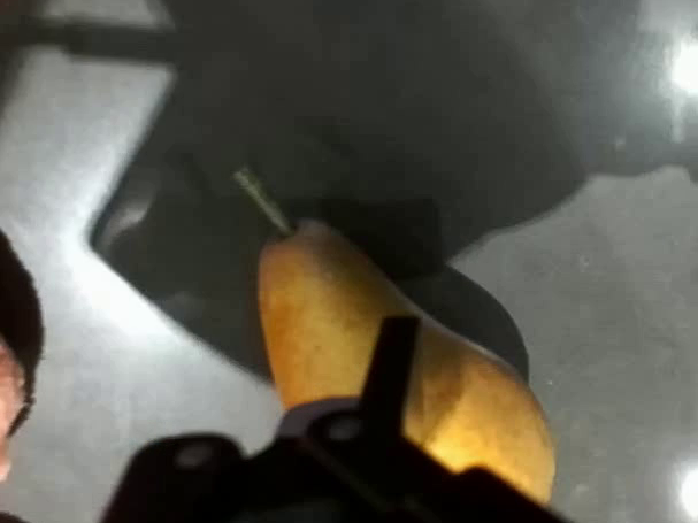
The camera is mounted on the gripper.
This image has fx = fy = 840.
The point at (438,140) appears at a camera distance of 0.23 metres.
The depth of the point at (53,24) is 0.21 metres.
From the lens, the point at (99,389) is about 0.23 metres away.
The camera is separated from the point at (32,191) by 0.22 metres.
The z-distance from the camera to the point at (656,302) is 0.25 metres.
